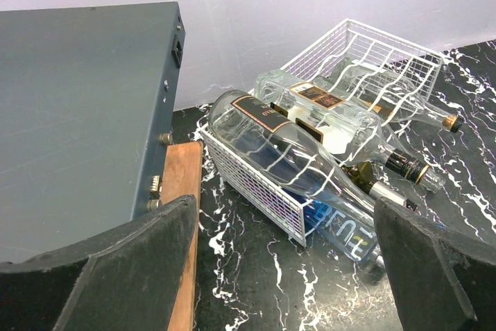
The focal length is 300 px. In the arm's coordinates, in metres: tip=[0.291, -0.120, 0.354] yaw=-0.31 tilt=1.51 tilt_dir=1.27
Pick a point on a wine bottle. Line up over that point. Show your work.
Wine bottle: pixel (248, 125)
Spot straight below the gripper: (303, 320)
Error right in the picture ≈ -0.063 m
Error up in the picture ≈ 0.210 m
Picture right, in the arm's axes = (cos(yaw), sin(yaw)) = (cos(-0.31), sin(-0.31)) = (0.952, -0.305)
Picture up, in the arm's axes = (-sin(yaw), cos(yaw)) = (0.305, 0.952)
Move = error right × picture right + error up × picture up = -0.063 × (0.952, -0.305) + 0.210 × (0.305, 0.952) = (0.004, 0.219) m
Target = tip + move = (0.291, -0.120) + (0.004, 0.219) = (0.295, 0.099) m
Length of the move = √(0.004² + 0.219²) = 0.219 m
Lined up to begin with (within 0.02 m)? 0.219 ≥ 0.02, so no
